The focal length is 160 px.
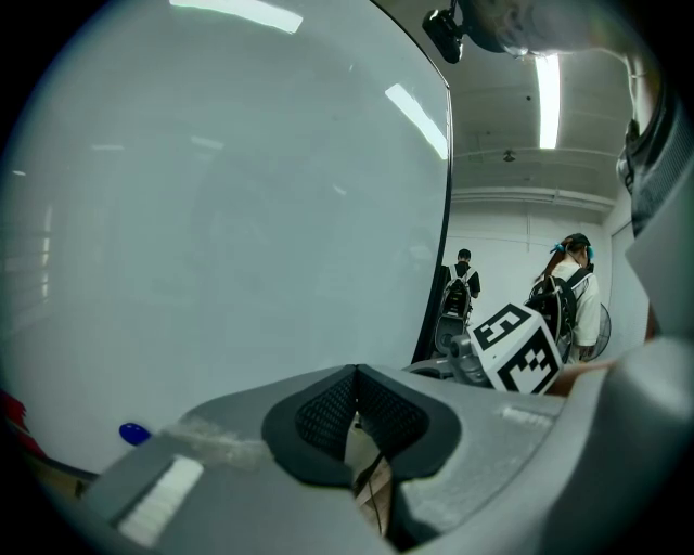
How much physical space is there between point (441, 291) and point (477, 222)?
10.908 feet

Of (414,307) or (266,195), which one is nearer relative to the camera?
(266,195)

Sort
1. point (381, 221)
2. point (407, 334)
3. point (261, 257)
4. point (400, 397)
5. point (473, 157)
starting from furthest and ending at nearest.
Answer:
point (473, 157), point (407, 334), point (381, 221), point (261, 257), point (400, 397)

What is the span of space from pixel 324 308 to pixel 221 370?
108 mm

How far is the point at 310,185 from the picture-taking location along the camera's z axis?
13.3 centimetres

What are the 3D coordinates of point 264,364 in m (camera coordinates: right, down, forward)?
(-0.076, 0.076, 0.126)

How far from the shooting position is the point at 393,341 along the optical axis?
0.807 feet

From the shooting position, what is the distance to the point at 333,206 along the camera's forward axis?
152mm

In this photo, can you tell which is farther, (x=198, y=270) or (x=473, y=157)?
(x=473, y=157)

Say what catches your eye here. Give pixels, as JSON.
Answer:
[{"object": "blue magnet", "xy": [132, 435]}]

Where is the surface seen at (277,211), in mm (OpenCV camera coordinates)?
(-59, -54, 120)

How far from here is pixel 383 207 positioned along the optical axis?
194mm

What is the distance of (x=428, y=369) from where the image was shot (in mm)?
174

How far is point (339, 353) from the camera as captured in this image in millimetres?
183

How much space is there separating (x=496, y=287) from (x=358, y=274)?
3174 mm

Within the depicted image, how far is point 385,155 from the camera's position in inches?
7.18

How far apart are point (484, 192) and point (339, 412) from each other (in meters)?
3.722

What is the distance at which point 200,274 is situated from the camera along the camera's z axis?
0.089 m
